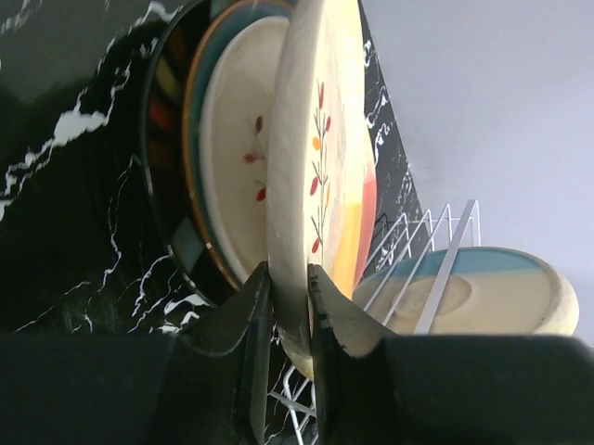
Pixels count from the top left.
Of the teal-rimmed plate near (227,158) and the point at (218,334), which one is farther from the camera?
teal-rimmed plate near (227,158)
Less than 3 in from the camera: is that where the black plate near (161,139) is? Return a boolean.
False
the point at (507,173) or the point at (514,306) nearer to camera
point at (514,306)
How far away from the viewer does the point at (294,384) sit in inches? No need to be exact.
12
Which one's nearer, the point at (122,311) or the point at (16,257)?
point at (16,257)
